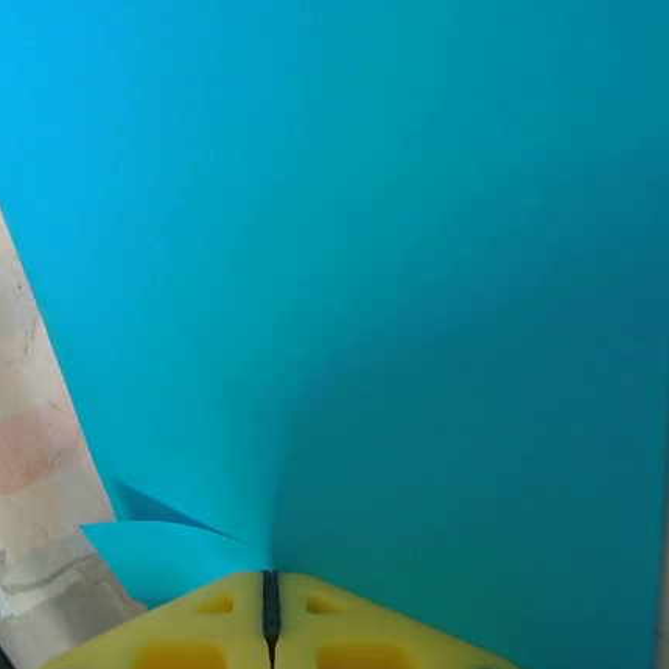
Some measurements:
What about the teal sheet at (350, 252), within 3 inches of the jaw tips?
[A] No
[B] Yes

B

